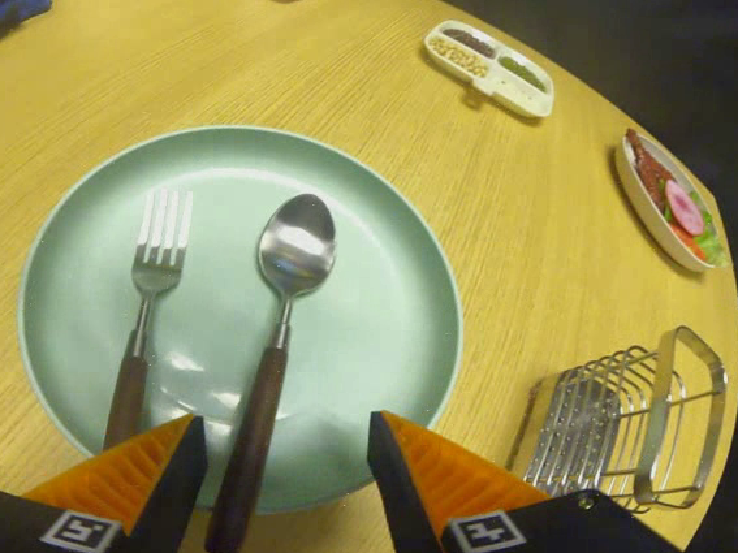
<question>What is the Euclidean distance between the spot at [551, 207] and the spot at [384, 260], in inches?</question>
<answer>Roughly 7.3 inches</answer>
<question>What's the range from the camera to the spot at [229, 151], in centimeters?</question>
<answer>Roughly 21.9 centimeters</answer>
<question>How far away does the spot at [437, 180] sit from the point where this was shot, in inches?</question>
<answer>Roughly 11.6 inches</answer>
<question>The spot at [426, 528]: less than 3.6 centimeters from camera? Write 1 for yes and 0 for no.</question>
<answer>0</answer>
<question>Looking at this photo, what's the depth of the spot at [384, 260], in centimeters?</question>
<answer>Roughly 23.4 centimeters</answer>
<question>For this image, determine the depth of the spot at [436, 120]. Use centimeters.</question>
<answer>Roughly 33.3 centimeters</answer>
